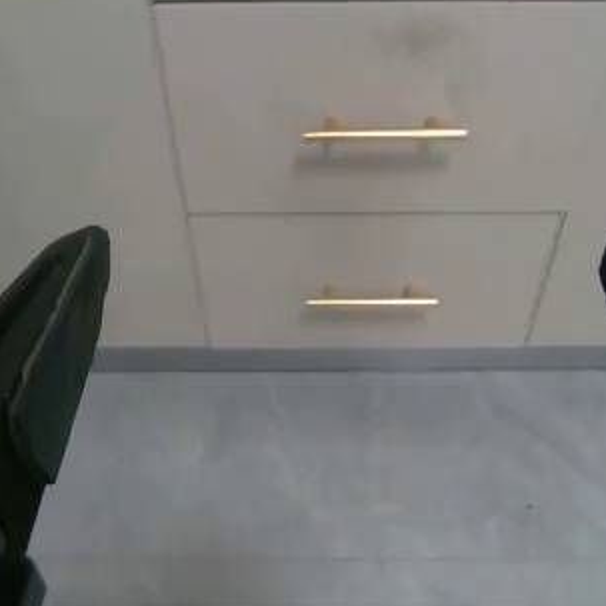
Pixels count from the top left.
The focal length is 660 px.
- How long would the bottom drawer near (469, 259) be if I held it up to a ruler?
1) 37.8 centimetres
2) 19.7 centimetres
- 1)
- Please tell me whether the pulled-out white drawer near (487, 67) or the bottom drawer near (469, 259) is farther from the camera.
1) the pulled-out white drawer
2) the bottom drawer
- 2)
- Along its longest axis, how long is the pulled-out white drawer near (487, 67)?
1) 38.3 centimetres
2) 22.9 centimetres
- 1)
